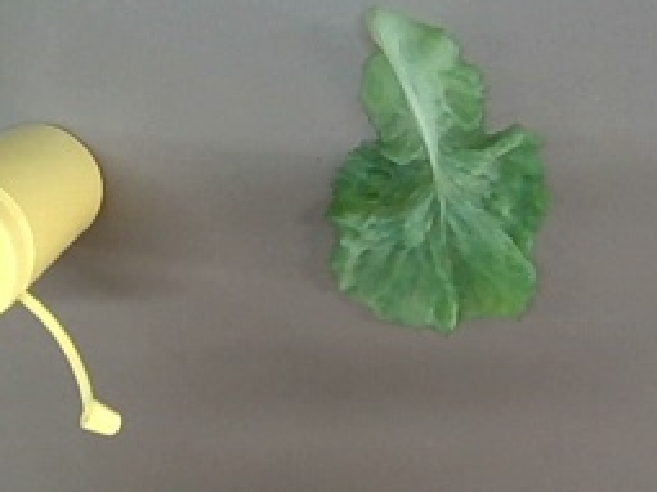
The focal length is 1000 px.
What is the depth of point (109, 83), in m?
0.52
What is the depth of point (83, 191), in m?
0.50
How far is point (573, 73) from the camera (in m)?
0.51
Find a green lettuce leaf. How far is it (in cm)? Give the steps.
Position in the image: (441, 197)
Edge pixels: (416, 326), (468, 66)
Apparent size = sqrt((468 - 416)**2 + (326 - 66)**2) = 265 px
Actual size ~ 14.0 cm
Distance = focal length * actual size / apparent size = 1000 * 14.0 / 265 = 52.8 cm
